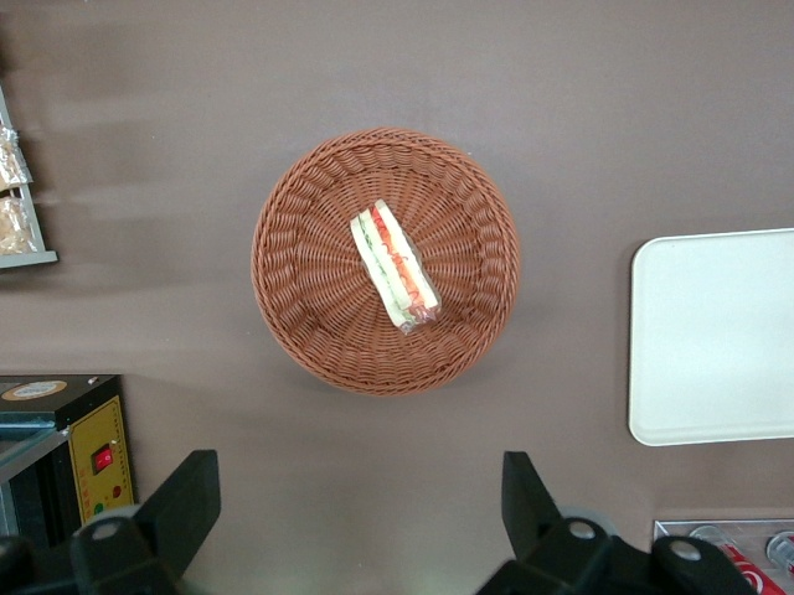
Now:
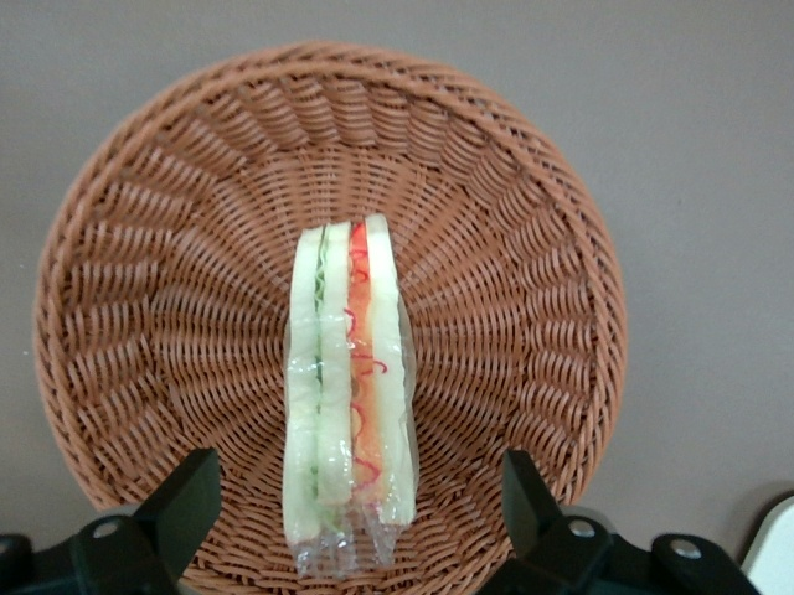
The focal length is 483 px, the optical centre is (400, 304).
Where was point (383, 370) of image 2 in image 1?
[406, 259]
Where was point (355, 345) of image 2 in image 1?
[392, 255]
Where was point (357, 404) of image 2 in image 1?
[401, 274]
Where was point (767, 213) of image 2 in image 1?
[565, 114]
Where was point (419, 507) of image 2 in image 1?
[456, 326]
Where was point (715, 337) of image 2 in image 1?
[567, 185]
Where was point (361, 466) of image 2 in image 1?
[412, 294]
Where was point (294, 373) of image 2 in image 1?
[373, 274]
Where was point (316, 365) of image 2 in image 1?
[380, 267]
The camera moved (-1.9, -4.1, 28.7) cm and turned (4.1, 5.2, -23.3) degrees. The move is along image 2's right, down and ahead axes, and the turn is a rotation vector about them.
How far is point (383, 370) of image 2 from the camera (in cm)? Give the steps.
In image 1: (406, 259)
Lens distortion: small
With the camera's turn undone = (406, 259) rotated by (-4.1, -5.2, 23.3) degrees = (374, 290)
Disparity in y = 290 - 370 = -80 px
Pixels from centre = 290 - 304 = -14 px
Depth = (focal length * move down - pixels from centre * move ahead) / disparity = (483 * (-4.1) - (-14) * 28.7) / (-80) = (-1980.3 - (-401.8)) / (-80) = -1578.5 / (-80) = 19.7 cm
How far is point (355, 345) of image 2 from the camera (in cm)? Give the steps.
In image 1: (392, 255)
Lens distortion: small
With the camera's turn undone = (392, 255) rotated by (-4.1, -5.2, 23.3) degrees = (362, 281)
Disparity in y = 281 - 345 = -64 px
Pixels from centre = 281 - 304 = -23 px
Depth = (focal length * move down - pixels from centre * move ahead) / disparity = (483 * (-4.1) - (-23) * 28.7) / (-64) = (-1980.3 - (-660.1)) / (-64) = -1320.2 / (-64) = 20.6 cm
